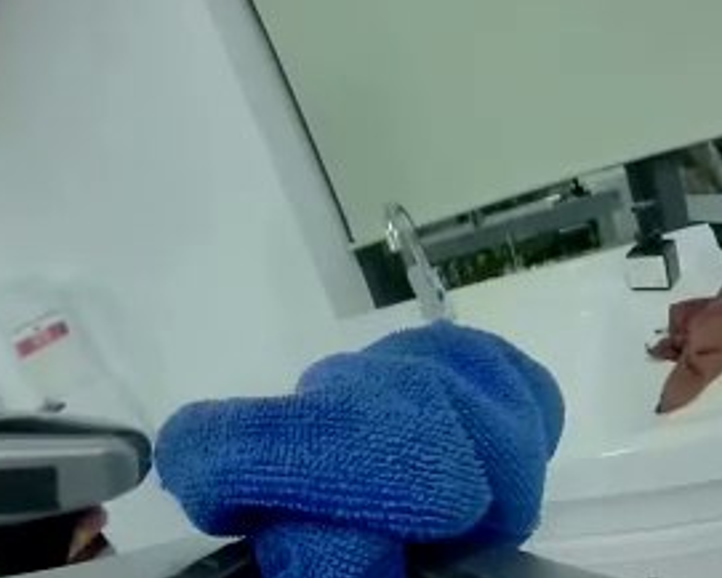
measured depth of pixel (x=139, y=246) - 1038 millimeters
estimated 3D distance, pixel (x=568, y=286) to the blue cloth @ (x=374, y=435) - 712 millimeters
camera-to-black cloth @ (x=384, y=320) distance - black cloth not found
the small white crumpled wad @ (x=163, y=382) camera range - not visible
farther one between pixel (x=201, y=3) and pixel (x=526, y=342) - pixel (x=201, y=3)
